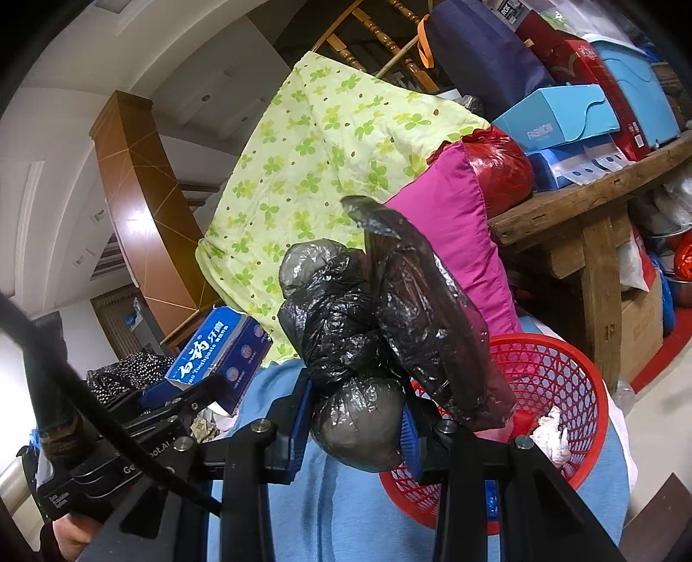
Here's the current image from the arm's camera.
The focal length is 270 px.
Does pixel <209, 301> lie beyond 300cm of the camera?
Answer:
no
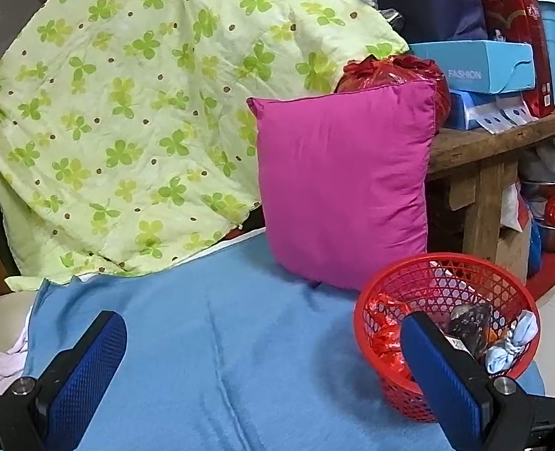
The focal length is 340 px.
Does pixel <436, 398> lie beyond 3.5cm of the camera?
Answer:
yes
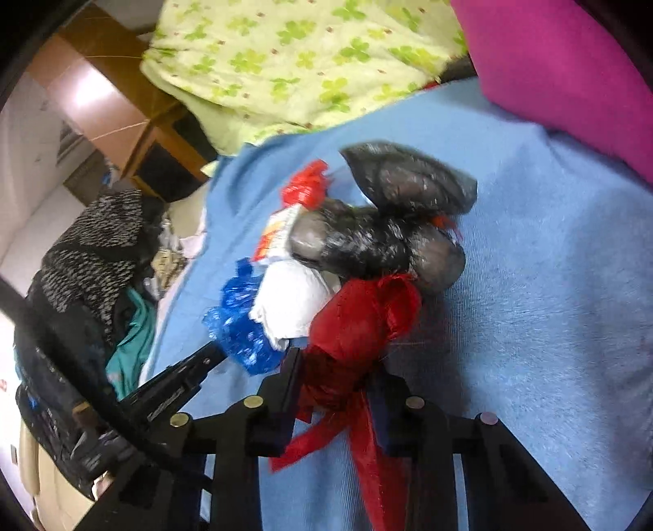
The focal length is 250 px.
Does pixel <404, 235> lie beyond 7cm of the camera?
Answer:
yes
